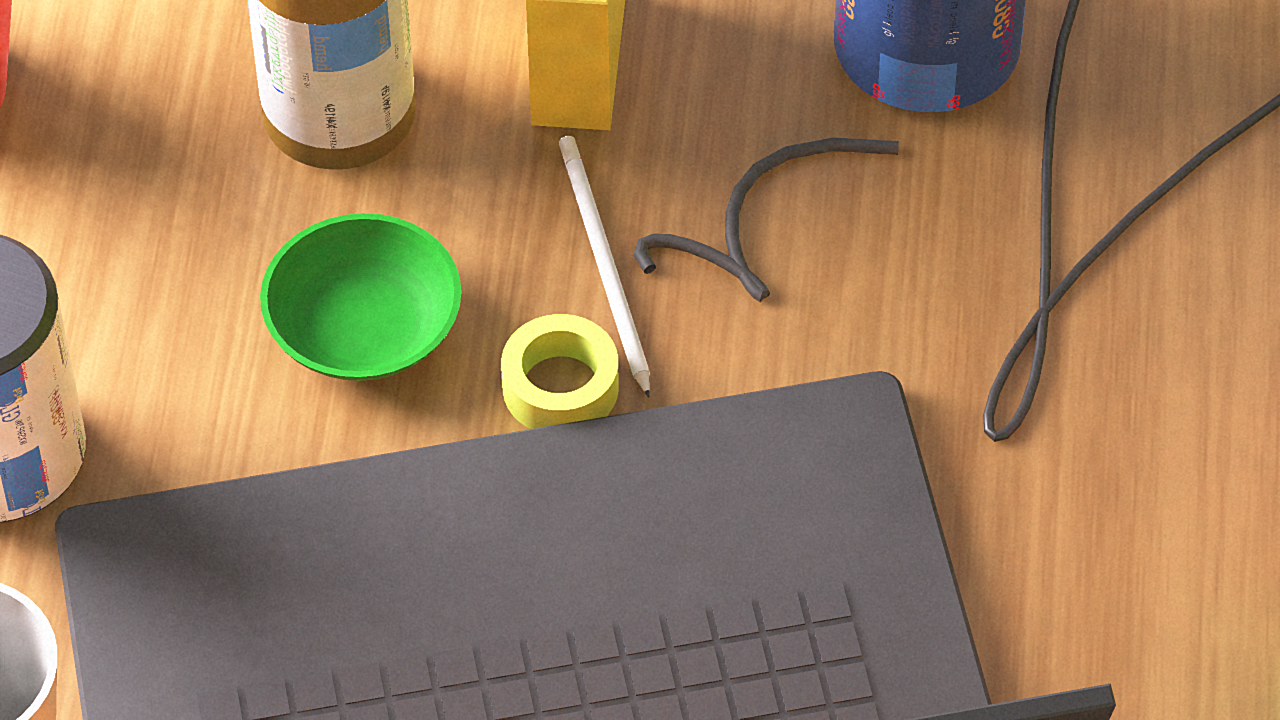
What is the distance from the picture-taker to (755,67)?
6.415ft

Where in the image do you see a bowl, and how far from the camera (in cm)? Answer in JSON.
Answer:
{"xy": [360, 296], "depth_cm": 188.1}

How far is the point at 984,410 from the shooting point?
184.7cm

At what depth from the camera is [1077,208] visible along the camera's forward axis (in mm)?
1910

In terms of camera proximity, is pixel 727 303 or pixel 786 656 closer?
pixel 786 656

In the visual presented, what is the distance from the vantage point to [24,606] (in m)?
1.692

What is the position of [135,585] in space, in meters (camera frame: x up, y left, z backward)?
(-0.091, 0.204, -1.790)

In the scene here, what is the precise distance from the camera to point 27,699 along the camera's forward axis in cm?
173.9

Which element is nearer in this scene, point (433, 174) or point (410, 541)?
point (410, 541)

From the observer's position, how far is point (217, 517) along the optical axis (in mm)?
1808

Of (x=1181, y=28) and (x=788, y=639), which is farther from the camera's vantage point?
(x=1181, y=28)

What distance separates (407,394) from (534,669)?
0.502 ft

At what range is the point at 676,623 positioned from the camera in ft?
5.830

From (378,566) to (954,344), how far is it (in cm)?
26.6

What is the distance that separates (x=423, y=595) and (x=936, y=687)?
0.210 m

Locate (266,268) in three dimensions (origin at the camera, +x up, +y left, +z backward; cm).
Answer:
(3.9, 16.0, -189.4)

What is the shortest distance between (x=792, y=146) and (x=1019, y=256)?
11.1cm

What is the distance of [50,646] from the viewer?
1680 millimetres
